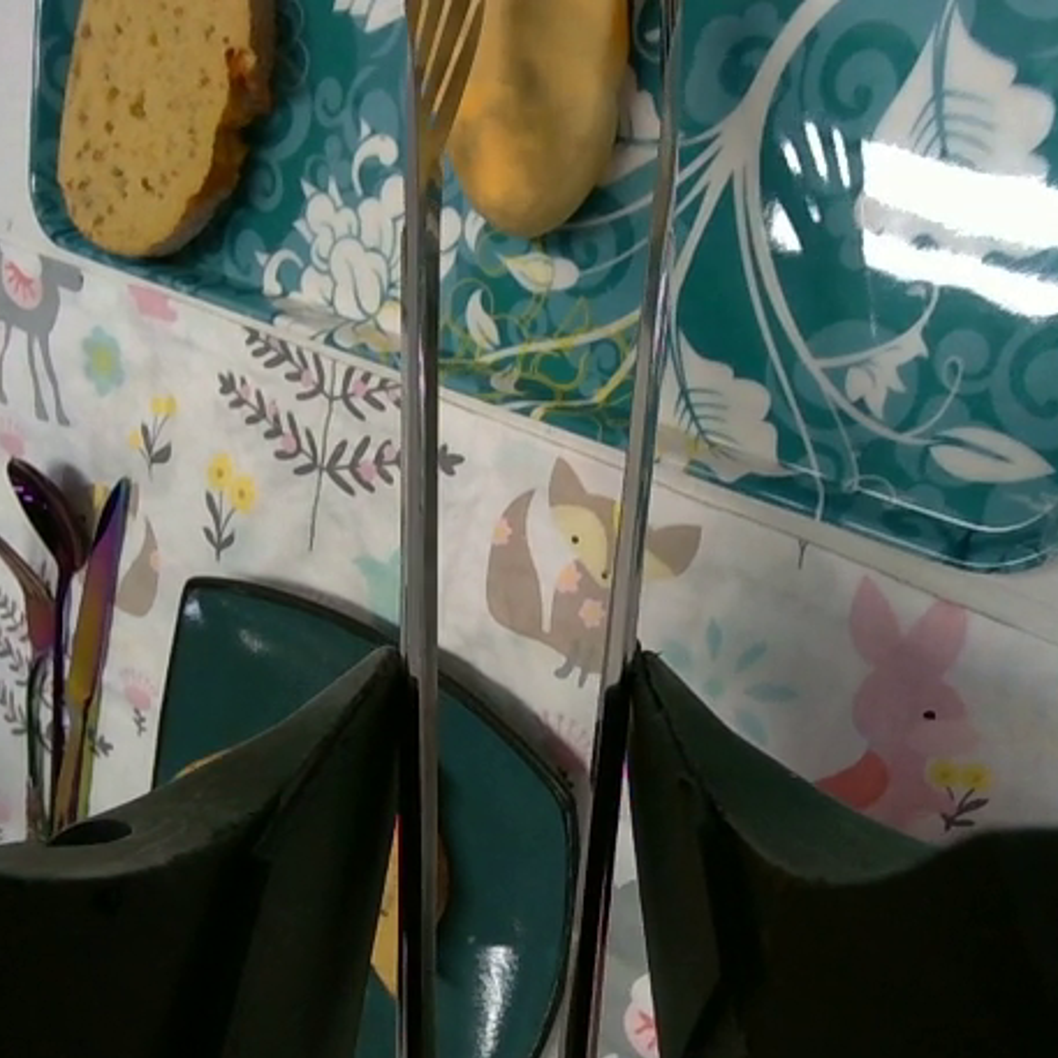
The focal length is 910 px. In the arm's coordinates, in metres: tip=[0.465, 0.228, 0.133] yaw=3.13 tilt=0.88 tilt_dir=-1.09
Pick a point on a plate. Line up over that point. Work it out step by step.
Plate: pixel (959, 209)
Spot straight below the gripper: (739, 580)
Offset right in the picture ≈ 0.050 m
Offset up in the picture ≈ 0.090 m
Picture right, in the arm's axes = (cos(yaw), sin(yaw)) = (cos(3.13), sin(3.13)) = (-1.000, 0.012)
Picture up, in the arm's axes = (-sin(yaw), cos(yaw)) = (-0.012, -1.000)
Move = offset right × picture right + offset up × picture up = 0.050 × (-1.000, 0.012) + 0.090 × (-0.012, -1.000) = (-0.051, -0.089) m
Target = tip + move = (0.465, 0.228) + (-0.051, -0.089) = (0.414, 0.139) m
Length of the move = √((-0.051)² + (-0.089)²) = 0.103 m
Lined up to begin with (within 0.02 m)? 0.103 ≥ 0.02, so no
